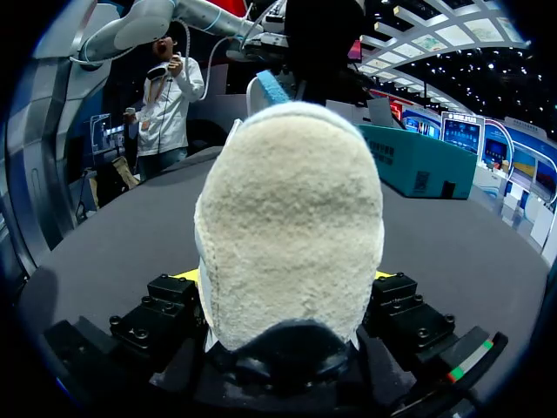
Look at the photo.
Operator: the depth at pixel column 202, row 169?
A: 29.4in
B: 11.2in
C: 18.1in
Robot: C
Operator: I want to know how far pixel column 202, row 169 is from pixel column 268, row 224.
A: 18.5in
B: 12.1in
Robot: A
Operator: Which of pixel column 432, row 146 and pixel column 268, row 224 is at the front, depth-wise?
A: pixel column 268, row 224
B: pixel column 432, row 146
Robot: A
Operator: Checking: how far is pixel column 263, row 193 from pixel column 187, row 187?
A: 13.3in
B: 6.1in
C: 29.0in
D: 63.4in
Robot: A
